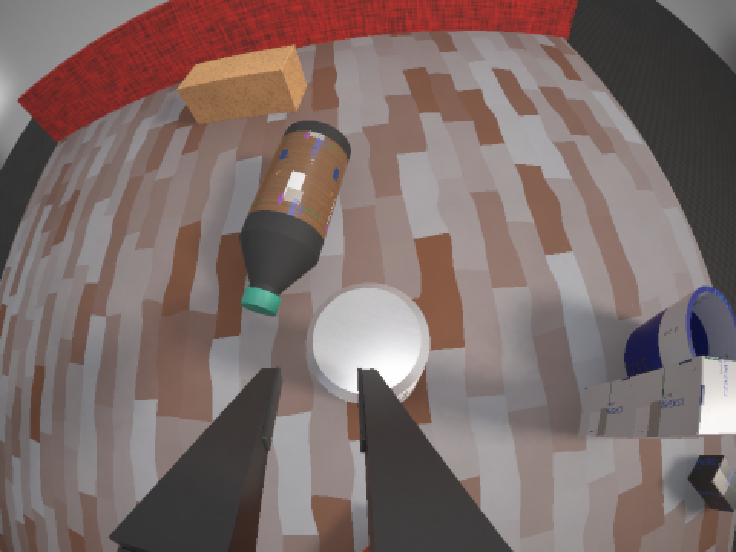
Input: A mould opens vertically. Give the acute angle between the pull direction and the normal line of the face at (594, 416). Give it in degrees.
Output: 90 deg
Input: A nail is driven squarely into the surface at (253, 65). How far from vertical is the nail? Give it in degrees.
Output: 1 deg
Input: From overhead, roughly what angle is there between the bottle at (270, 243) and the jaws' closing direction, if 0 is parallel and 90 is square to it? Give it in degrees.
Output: 76 deg
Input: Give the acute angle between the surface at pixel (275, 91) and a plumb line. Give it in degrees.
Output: 0 deg
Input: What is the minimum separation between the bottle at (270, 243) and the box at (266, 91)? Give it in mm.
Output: 99 mm
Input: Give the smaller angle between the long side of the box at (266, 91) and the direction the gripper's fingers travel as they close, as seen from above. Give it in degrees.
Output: 9 deg
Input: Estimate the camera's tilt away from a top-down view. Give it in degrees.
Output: 24 deg
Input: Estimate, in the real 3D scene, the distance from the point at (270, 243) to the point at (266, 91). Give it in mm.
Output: 243 mm
